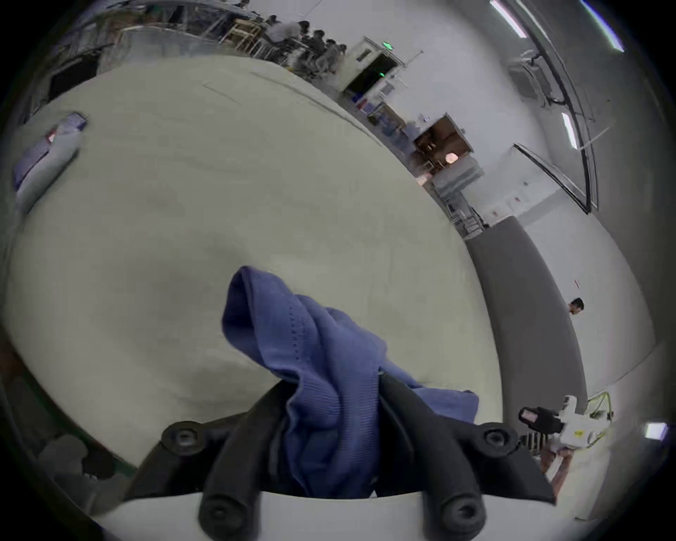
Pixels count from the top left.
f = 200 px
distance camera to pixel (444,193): 5.77 m.
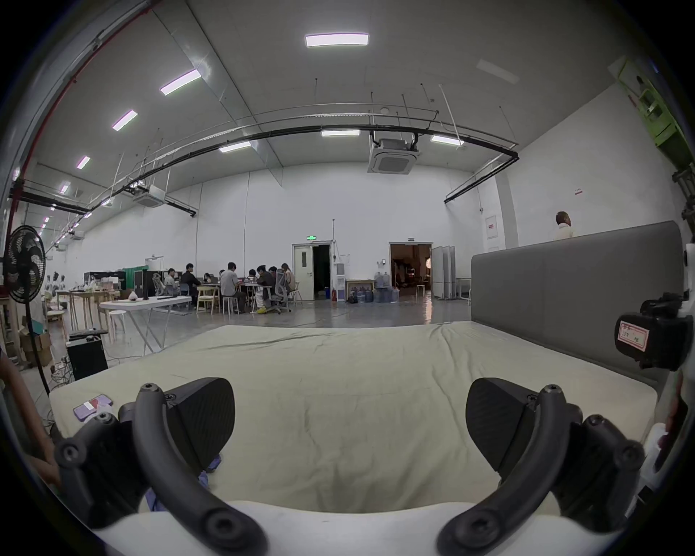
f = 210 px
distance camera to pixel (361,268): 7.33 m.
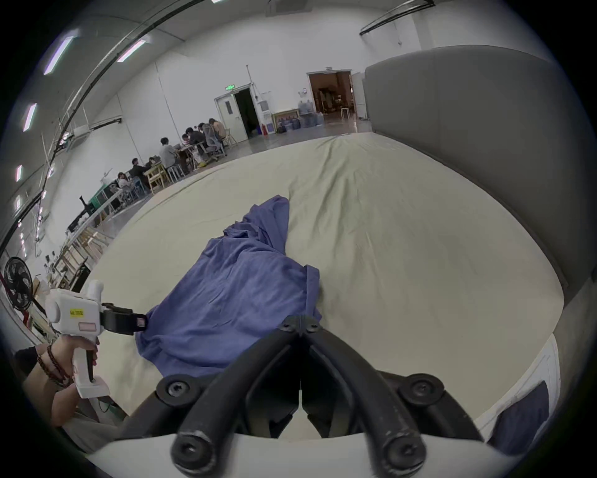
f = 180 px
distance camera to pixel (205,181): 0.94 m.
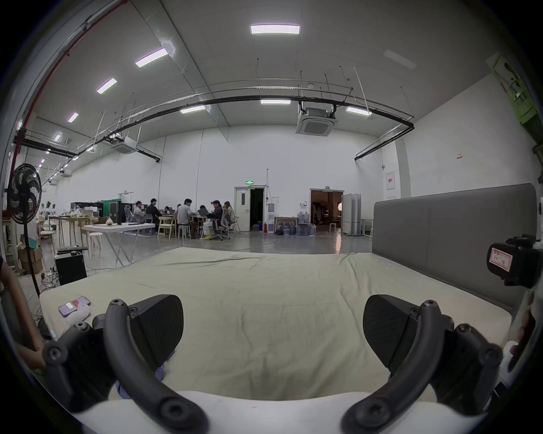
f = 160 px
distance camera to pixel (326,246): 4.49 m.
